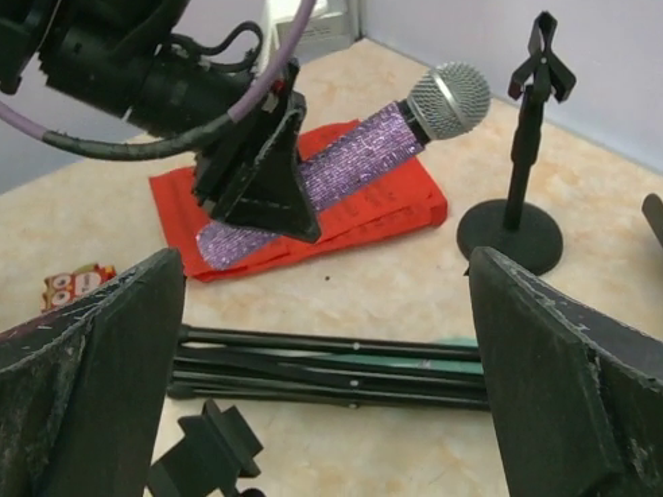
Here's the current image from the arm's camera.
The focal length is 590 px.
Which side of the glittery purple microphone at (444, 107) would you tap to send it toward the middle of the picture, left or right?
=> right
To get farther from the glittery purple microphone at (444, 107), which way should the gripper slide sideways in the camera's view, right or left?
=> left
